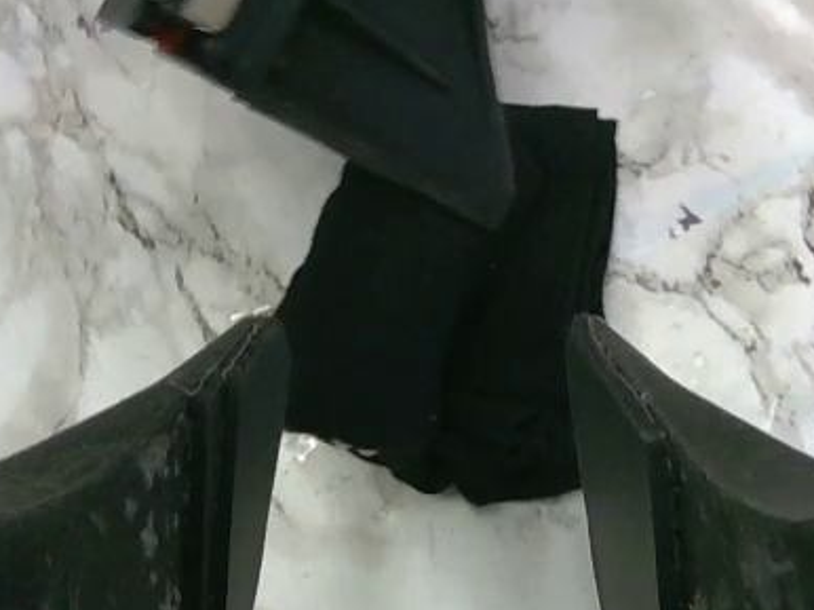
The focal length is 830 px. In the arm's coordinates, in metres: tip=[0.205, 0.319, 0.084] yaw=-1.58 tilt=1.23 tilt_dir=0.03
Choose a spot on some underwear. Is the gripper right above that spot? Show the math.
Underwear: pixel (454, 330)
Going straight down, the gripper lands at: (466, 390)
Error right in the image ≈ -0.001 m
Error up in the image ≈ 0.013 m
Image right, in the arm's axes = (cos(yaw), sin(yaw)) = (cos(-1.58), sin(-1.58)) = (-0.009, -1.000)
Image up, in the arm's axes = (-sin(yaw), cos(yaw)) = (1.000, -0.009)
Move = error right × image right + error up × image up = -0.001 × (-0.009, -1.000) + 0.013 × (1.000, -0.009) = (0.013, 0.001) m
New position = tip + move = (0.205, 0.319) + (0.013, 0.001) = (0.218, 0.320) m
Length of the move = √(0.013² + 0.001²) = 0.013 m
Lined up (within 0.02 m)? 0.013 < 0.02, so yes
